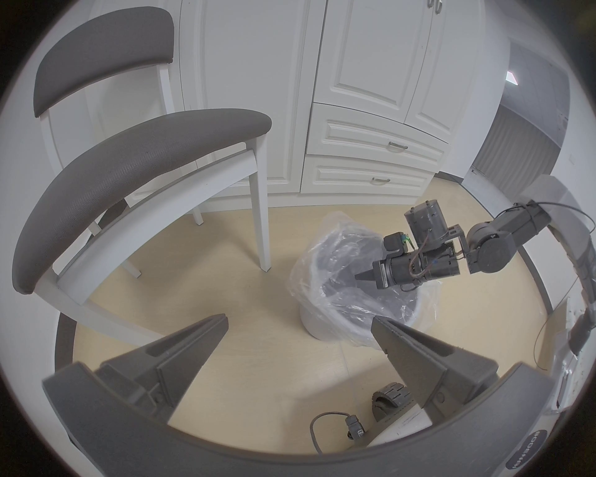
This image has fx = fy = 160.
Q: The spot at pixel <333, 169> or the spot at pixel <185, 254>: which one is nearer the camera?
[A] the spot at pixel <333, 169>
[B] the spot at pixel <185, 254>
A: B
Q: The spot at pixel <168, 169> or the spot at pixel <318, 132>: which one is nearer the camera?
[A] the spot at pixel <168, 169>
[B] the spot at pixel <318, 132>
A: A
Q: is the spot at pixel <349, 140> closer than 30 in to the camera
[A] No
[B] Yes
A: B
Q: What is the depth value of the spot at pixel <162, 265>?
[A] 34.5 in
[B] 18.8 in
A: B
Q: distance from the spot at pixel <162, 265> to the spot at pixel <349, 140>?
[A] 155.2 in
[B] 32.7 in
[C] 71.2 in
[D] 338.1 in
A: B
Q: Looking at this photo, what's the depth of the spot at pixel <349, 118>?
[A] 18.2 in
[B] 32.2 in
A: A
